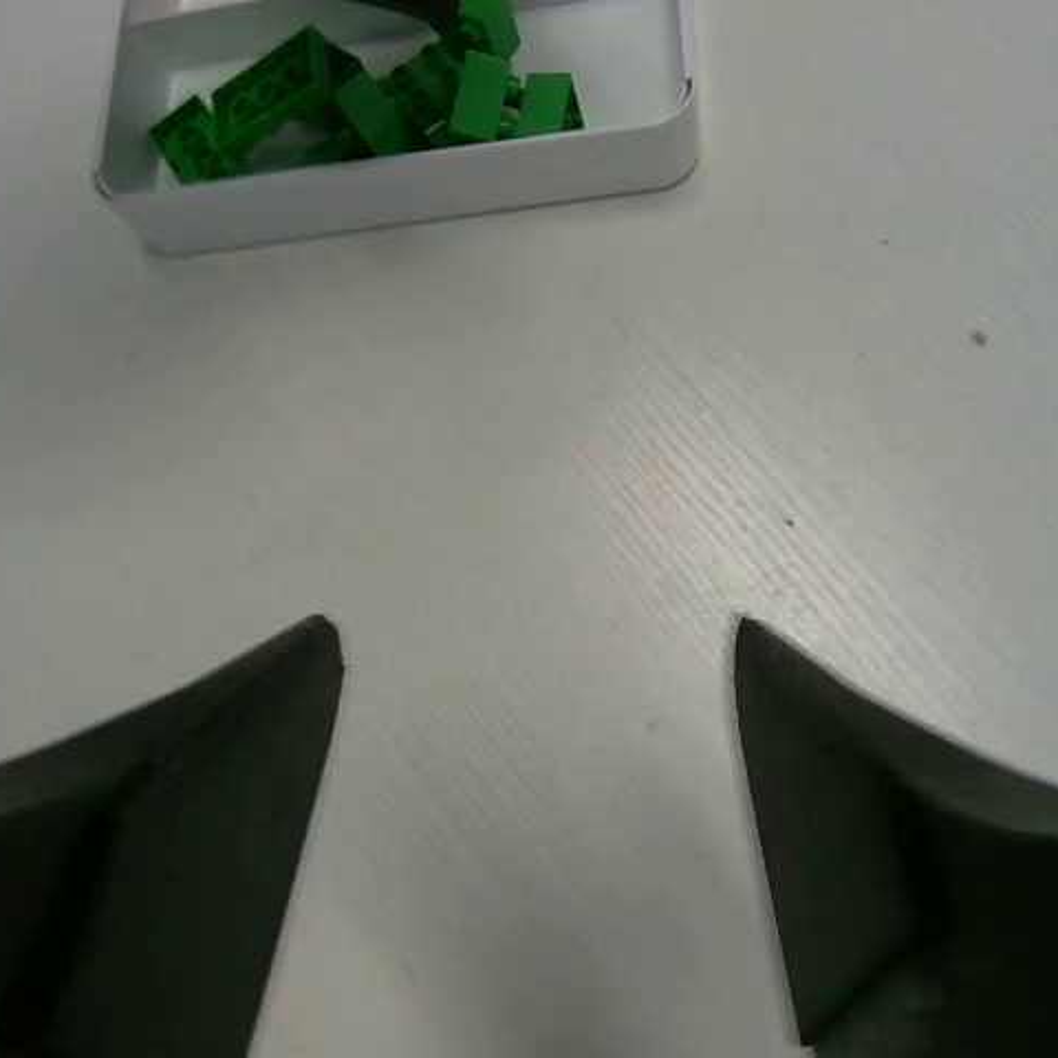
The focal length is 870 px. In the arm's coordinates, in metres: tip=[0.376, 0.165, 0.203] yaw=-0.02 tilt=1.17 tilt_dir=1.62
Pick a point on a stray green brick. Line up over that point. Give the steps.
Stray green brick: pixel (549, 98)
Going straight down, the gripper lands at: (635, 720)
Offset right in the image ≈ -0.027 m
Offset up in the image ≈ 0.249 m
Image right, in the arm's axes = (cos(yaw), sin(yaw)) = (cos(-0.02), sin(-0.02)) = (1.000, -0.020)
Image up, in the arm's axes = (-sin(yaw), cos(yaw)) = (0.020, 1.000)
Move = offset right * image right + offset up * image up = -0.027 * (1.000, -0.020) + 0.249 * (0.020, 1.000) = (-0.022, 0.250) m
Goal = tip + move = (0.376, 0.165) + (-0.022, 0.250) = (0.354, 0.415) m
Distance to move = sqrt((-0.022)^2 + 0.250^2) = 0.251 m
Lined up to begin with (within 0.02 m)? 0.251 >= 0.02, so no
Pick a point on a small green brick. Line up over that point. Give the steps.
Small green brick: pixel (181, 137)
Going straight down, the gripper lands at: (635, 720)
Offset right in the image ≈ -0.212 m
Offset up in the image ≈ 0.274 m
Image right, in the arm's axes = (cos(yaw), sin(yaw)) = (cos(-0.02), sin(-0.02)) = (1.000, -0.020)
Image up, in the arm's axes = (-sin(yaw), cos(yaw)) = (0.020, 1.000)
Move = offset right * image right + offset up * image up = -0.212 * (1.000, -0.020) + 0.274 * (0.020, 1.000) = (-0.207, 0.278) m
Goal = tip + move = (0.376, 0.165) + (-0.207, 0.278) = (0.169, 0.443) m
Distance to move = sqrt((-0.207)^2 + 0.278^2) = 0.347 m
Lined up to begin with (within 0.02 m)? 0.347 >= 0.02, so no
